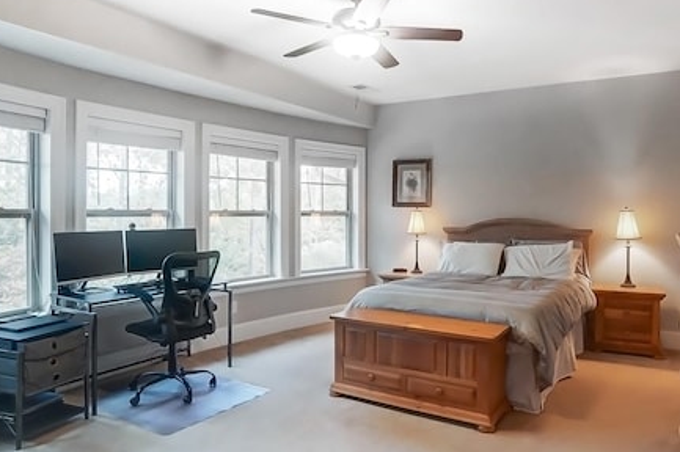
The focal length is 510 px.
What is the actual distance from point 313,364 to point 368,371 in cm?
95

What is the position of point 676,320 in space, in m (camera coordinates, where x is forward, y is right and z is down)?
(4.61, 3.15, 0.89)

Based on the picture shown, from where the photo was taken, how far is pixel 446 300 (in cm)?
364

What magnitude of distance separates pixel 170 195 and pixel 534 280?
3337mm

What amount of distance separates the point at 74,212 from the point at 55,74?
3.30 ft

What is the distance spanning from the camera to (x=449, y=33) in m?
2.78

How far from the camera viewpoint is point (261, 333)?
5.41 metres

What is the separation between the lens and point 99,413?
3.46m

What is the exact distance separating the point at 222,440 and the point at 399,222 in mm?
3809

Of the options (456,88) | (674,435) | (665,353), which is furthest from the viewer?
(456,88)

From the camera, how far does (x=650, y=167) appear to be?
4.65 metres

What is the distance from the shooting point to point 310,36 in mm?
3919

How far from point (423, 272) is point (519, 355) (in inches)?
109

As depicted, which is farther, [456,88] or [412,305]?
[456,88]

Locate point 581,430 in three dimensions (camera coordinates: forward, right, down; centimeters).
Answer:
(300, 145, 122)

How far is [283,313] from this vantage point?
564cm

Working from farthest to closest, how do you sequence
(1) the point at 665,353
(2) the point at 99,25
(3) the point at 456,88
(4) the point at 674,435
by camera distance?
(3) the point at 456,88
(1) the point at 665,353
(2) the point at 99,25
(4) the point at 674,435

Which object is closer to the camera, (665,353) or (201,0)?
(201,0)

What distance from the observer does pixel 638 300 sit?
439 centimetres

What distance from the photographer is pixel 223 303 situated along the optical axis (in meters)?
5.04

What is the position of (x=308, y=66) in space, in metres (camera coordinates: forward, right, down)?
(4.75, -0.28, -1.48)

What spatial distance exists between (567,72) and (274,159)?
3.08 meters

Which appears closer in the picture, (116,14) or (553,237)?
(116,14)
